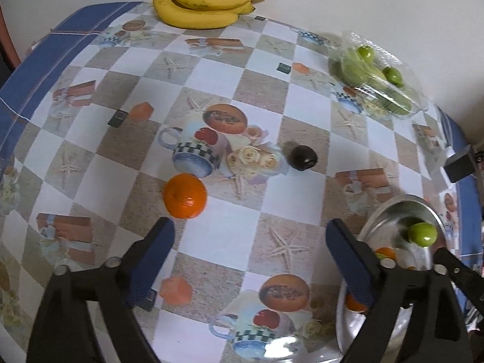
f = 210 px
[request] Sweeping your eyes across this photo in one direction, from which side, right or left, should you start so that the dark fruit at (304,158) is seen before the orange at (185,193)?
[reply] Right.
[request] Which side of the dark fruit at (304,158) is the inner side, facing the orange at (185,193), in the image, left or right?
[reply] Left.
